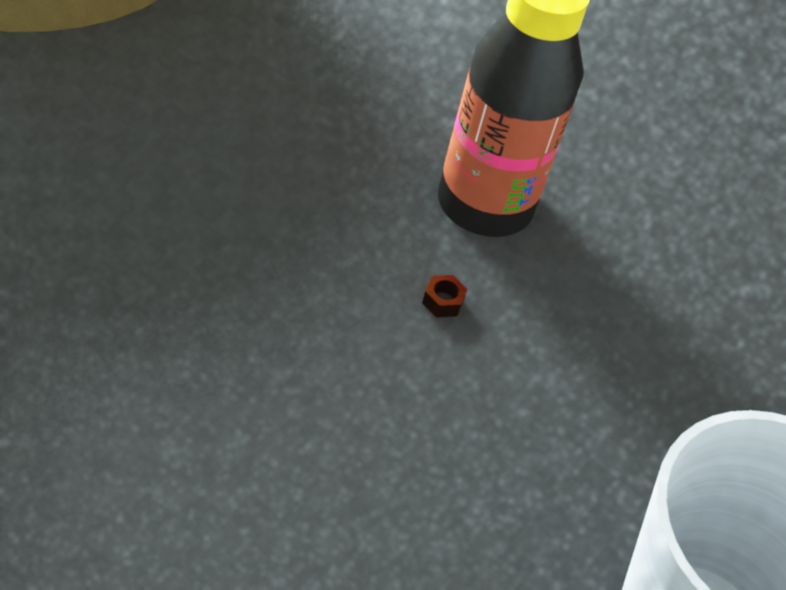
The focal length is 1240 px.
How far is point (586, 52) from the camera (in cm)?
65.0
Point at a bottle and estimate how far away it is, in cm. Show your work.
Location: (513, 116)
Edge pixels: (462, 97), (565, 126)
Size in pixels = sqrt((565 - 462)**2 + (126 - 97)**2) = 107 px
Actual size ~ 4.4 cm
Depth = focal length * actual size / size in pixels = 1240 * 4.4 / 107 = 51.0 cm
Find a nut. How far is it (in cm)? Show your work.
Location: (447, 288)
Edge pixels: (425, 289), (463, 302)
Size in pixels = sqrt((463 - 425)**2 + (302 - 289)**2) = 40 px
Actual size ~ 1.7 cm
Depth = focal length * actual size / size in pixels = 1240 * 1.7 / 40 = 52.7 cm
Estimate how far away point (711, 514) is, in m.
0.44
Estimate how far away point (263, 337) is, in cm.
50.0
